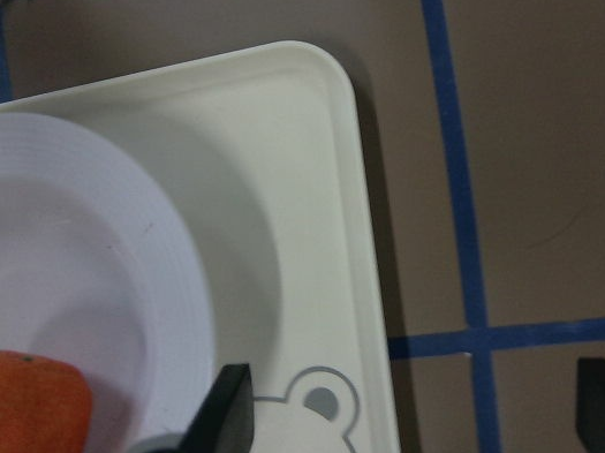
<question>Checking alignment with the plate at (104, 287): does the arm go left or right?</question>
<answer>Left for the plate at (104, 287).</answer>
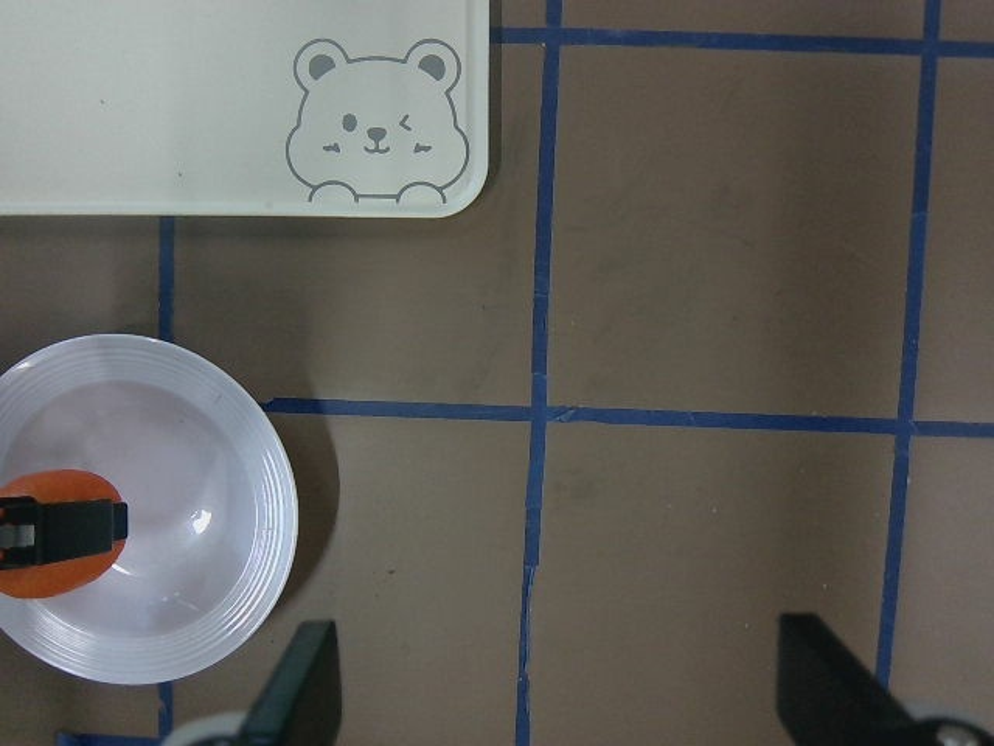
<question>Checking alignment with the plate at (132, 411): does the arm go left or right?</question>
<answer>Left for the plate at (132, 411).</answer>
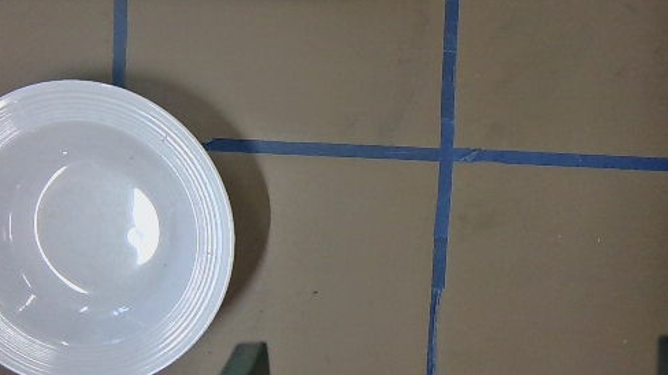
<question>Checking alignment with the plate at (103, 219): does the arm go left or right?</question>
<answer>Left for the plate at (103, 219).</answer>
